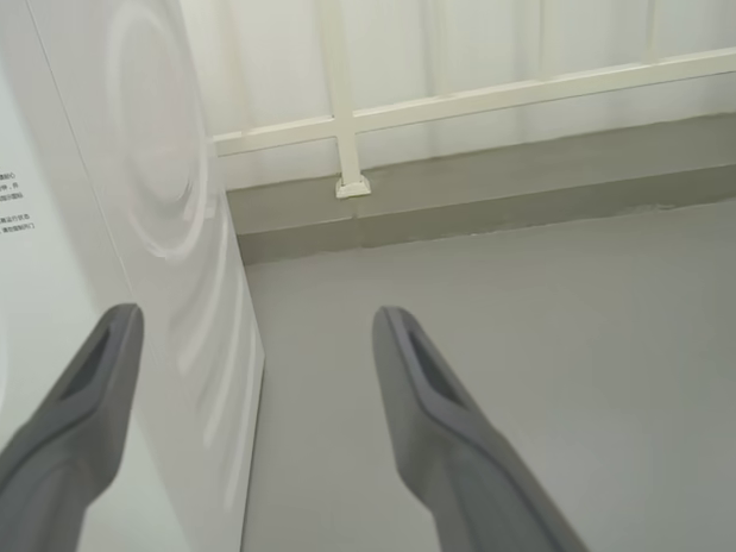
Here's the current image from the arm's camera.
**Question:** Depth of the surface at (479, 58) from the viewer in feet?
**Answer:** In camera coordinates, the surface at (479, 58) has a depth of 4.3 ft.

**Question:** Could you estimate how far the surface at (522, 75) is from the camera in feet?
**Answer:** In this image, the depth of the surface at (522, 75) is roughly 4.4 ft.

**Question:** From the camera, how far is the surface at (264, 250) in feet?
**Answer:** The estimated depth of the surface at (264, 250) from the camera is 4.1 ft.

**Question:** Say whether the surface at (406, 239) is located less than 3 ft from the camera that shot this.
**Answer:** No.

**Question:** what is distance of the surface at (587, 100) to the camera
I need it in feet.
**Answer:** The surface at (587, 100) appears at a camera distance of 4.6 ft.

